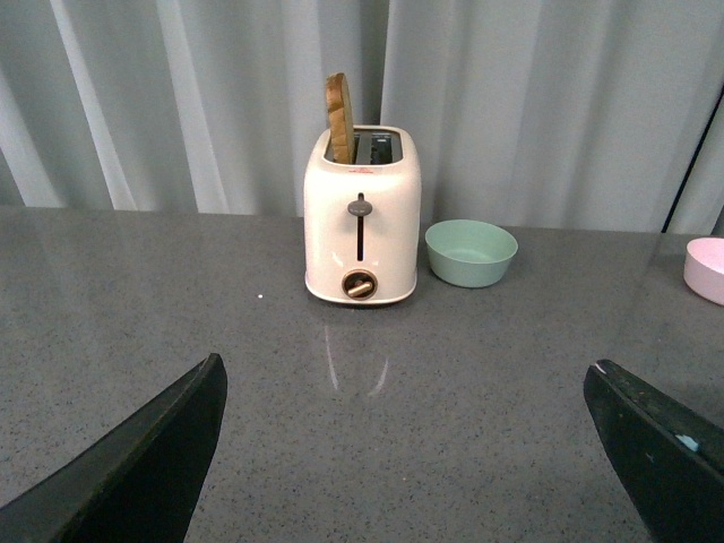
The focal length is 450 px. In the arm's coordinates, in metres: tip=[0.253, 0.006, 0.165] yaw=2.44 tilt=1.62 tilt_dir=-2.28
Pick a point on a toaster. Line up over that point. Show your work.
Toaster: at (360, 204)
Spot straight below the gripper: below the image
Offset right in the image ≈ -0.005 m
Offset up in the image ≈ 0.345 m
Image right, in the arm's axes = (cos(yaw), sin(yaw)) = (cos(2.44), sin(2.44)) = (-0.764, 0.645)
Image up, in the arm's axes = (-sin(yaw), cos(yaw)) = (-0.645, -0.764)
Move = offset right * image right + offset up * image up = -0.005 * (-0.764, 0.645) + 0.345 * (-0.645, -0.764) = (-0.219, -0.267) m
New position = tip + move = (0.253, 0.006) + (-0.219, -0.267) = (0.034, -0.261) m
Distance to move = sqrt((-0.219)^2 + (-0.267)^2) = 0.345 m
Lined up already (within 0.02 m)? 0.345 >= 0.02, so no
